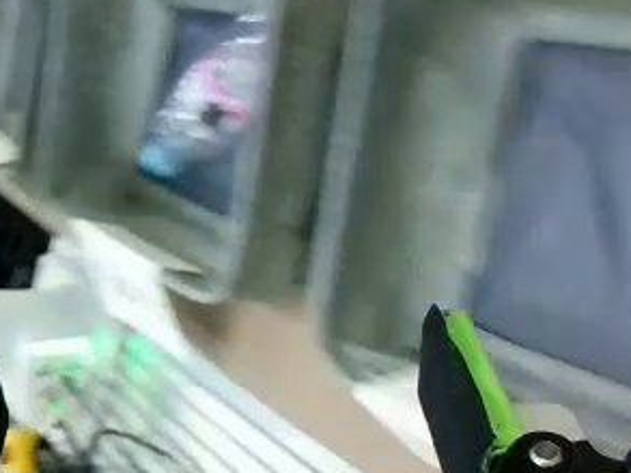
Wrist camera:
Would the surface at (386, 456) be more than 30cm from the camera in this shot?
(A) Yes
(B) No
A
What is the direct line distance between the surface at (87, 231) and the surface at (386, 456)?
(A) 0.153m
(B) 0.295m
B
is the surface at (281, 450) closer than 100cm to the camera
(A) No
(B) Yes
B
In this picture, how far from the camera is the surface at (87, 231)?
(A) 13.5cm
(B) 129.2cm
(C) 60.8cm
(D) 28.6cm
C
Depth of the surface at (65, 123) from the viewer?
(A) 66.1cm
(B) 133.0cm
A
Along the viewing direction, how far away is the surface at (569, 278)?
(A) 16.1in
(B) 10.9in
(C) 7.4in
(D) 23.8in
A
